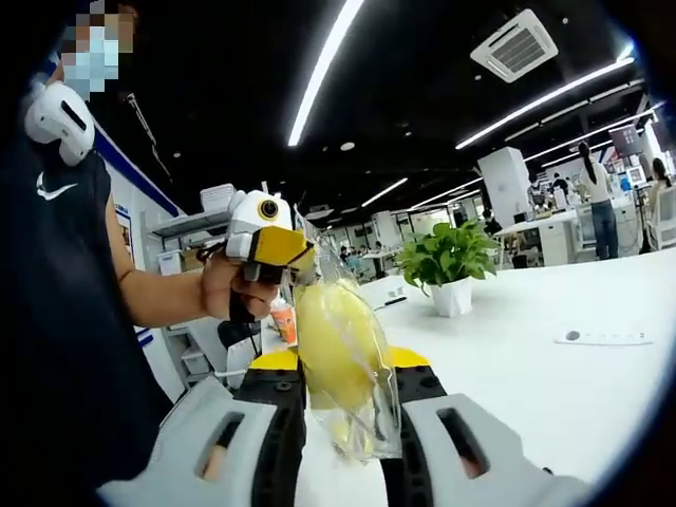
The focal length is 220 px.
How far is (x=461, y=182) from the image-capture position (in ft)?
17.715

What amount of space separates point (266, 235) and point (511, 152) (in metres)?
6.195

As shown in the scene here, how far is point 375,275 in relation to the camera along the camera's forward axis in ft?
19.353

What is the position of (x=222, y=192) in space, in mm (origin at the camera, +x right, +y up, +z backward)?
(-1312, 635, -2189)

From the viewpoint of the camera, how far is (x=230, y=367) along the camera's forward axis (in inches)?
39.77

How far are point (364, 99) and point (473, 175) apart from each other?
442.9cm

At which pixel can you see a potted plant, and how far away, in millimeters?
(448, 264), 580 millimeters

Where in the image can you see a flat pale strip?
[604,338]

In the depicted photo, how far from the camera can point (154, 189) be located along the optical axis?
210.5cm

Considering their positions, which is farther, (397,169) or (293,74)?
(397,169)

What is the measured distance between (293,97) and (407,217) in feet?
15.939

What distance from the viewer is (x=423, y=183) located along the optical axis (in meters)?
5.628

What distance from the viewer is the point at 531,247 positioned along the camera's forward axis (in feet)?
8.733

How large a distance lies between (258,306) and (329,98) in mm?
2821

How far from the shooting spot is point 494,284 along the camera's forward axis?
2.613ft

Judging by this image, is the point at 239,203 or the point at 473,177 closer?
the point at 239,203

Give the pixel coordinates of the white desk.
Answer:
(549, 392)

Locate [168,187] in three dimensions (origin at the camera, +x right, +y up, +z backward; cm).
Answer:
(-261.9, 95.0, -256.8)

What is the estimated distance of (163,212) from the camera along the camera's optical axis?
2368mm

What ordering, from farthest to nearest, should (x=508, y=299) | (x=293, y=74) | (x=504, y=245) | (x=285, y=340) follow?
1. (x=504, y=245)
2. (x=293, y=74)
3. (x=285, y=340)
4. (x=508, y=299)
